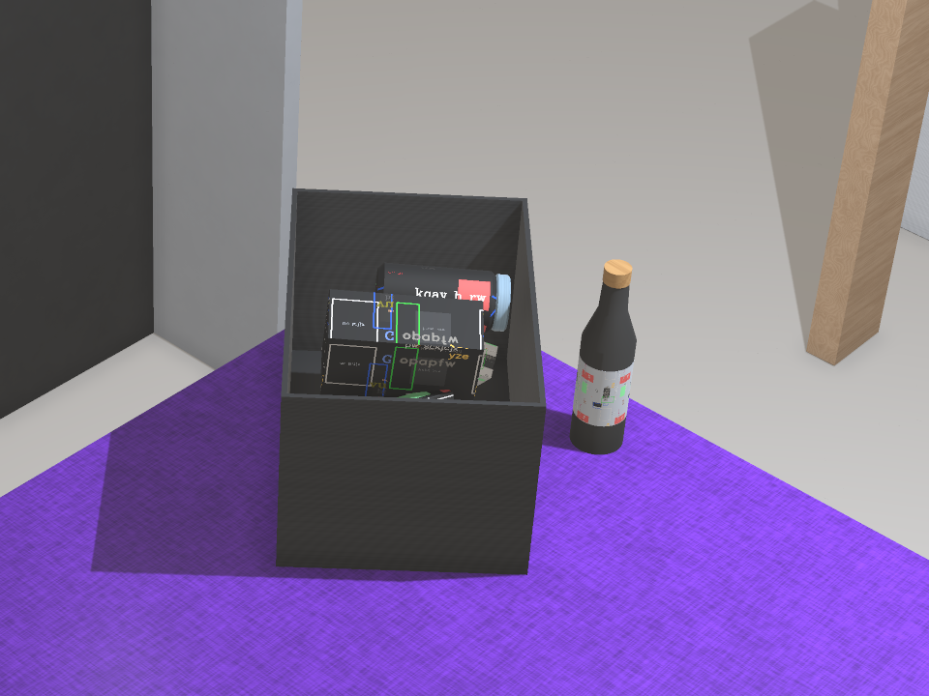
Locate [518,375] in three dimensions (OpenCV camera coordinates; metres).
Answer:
(0.059, 0.030, 2.636)

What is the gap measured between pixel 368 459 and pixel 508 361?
16.13 inches

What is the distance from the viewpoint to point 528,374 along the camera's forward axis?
250.9 centimetres

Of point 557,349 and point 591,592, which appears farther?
point 557,349

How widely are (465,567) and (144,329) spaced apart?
71.67 inches

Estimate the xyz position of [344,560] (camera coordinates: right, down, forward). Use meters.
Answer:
(-0.124, 0.218, 2.479)

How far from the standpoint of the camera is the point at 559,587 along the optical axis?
8.157 ft

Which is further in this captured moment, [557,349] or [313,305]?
[557,349]

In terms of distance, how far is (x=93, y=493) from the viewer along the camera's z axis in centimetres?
255.6

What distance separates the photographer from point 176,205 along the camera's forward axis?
4029mm

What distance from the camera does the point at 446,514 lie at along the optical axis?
2.45 m

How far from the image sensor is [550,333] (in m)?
4.31

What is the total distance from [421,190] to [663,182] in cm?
48.4

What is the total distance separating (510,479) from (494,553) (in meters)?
0.10

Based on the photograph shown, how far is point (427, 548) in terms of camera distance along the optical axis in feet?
8.11

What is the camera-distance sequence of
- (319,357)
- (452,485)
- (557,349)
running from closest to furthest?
(452,485) → (319,357) → (557,349)

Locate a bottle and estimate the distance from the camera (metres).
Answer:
(605, 367), 2.598 metres

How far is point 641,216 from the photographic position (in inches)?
183.15
